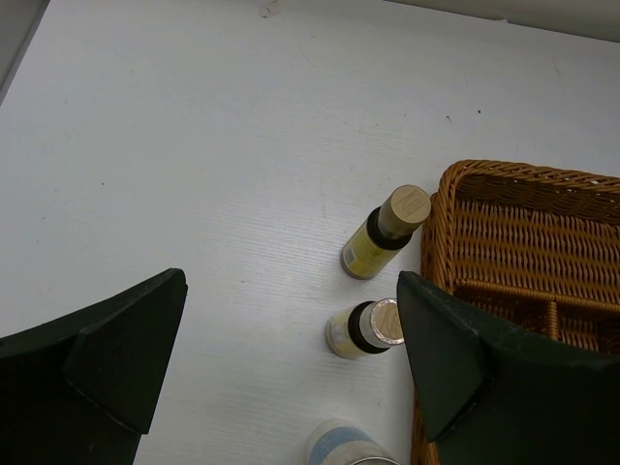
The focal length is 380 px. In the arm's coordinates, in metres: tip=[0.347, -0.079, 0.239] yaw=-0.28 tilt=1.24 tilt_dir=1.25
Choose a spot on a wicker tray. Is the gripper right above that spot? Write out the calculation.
Wicker tray: pixel (521, 237)
Spot straight below the gripper: (272, 334)
Error right in the picture ≈ 0.262 m
Error up in the picture ≈ 0.102 m
Picture right, in the arm's axes = (cos(yaw), sin(yaw)) = (cos(-0.28), sin(-0.28)) = (0.961, -0.276)
Picture up, in the arm's axes = (-sin(yaw), cos(yaw)) = (0.276, 0.961)
Move = error right * picture right + error up * picture up = 0.262 * (0.961, -0.276) + 0.102 * (0.276, 0.961) = (0.280, 0.026) m
New position = tip + move = (0.347, -0.079) + (0.280, 0.026) = (0.627, -0.053) m
Distance to move = sqrt(0.280^2 + 0.026^2) = 0.281 m
Lined up (within 0.02 m)? 0.281 >= 0.02, so no
